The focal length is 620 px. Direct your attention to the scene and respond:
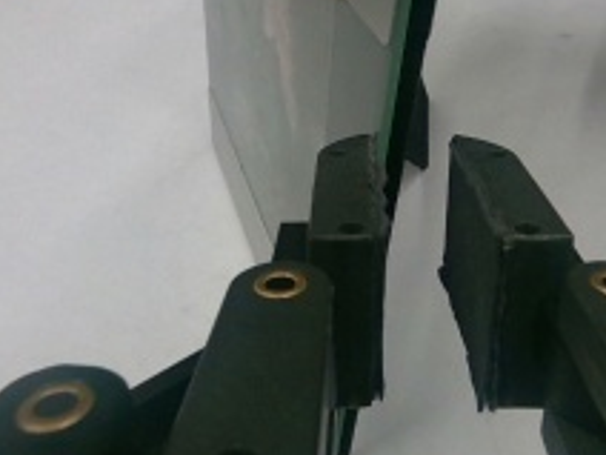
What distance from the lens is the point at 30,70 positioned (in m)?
0.355

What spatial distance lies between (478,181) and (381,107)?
0.020 metres

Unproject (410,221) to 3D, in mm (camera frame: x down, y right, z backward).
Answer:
(-2, 40, -228)

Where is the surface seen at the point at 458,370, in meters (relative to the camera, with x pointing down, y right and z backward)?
(0.044, 0.048, -0.186)

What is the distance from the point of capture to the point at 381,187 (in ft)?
0.311

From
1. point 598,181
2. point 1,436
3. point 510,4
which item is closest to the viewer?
point 1,436

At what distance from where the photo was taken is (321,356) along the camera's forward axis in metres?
0.065

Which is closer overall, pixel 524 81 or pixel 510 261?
pixel 510 261

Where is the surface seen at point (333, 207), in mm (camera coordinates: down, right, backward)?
(-3, 5, -88)

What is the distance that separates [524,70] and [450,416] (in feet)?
0.558

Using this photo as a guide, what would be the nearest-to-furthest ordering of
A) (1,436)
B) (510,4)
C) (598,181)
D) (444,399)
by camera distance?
(1,436) < (444,399) < (598,181) < (510,4)

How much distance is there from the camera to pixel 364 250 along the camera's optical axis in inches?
3.20

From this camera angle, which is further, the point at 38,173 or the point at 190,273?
the point at 38,173

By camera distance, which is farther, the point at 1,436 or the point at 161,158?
the point at 161,158

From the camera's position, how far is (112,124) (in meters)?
0.305

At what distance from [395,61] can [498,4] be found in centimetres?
25.8

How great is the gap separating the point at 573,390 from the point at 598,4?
28.6 cm

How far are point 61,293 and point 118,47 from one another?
0.170m

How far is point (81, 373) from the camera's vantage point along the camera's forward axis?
68 mm

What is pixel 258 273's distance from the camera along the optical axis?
0.261ft

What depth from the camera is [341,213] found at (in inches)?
3.41

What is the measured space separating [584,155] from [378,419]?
132 mm

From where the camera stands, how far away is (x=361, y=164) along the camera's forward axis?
0.327 feet
